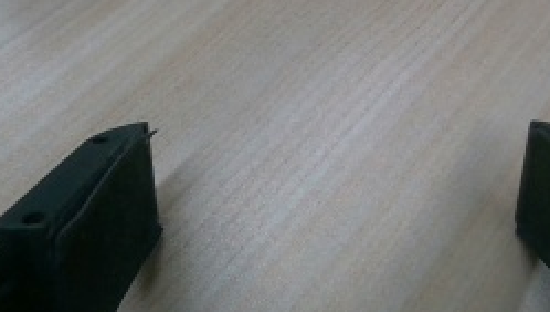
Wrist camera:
Between the point at 473,233 and the point at 122,231, which is nearer the lens?
point at 122,231

Between the point at 244,54 and the point at 308,242, which is nearer the lens?
point at 308,242

Quick check: how far is the point at 473,233 from the point at 308,242 in m? Number only.
0.036

What distance separates the point at 460,169 from the point at 244,54 in m? Number only.
0.061

What's the length of the vector from the point at 323,213 to the point at 122,231 in m? Number only.
0.045

camera to the point at 323,213 distance pls
Give it in m. Number only.
0.107

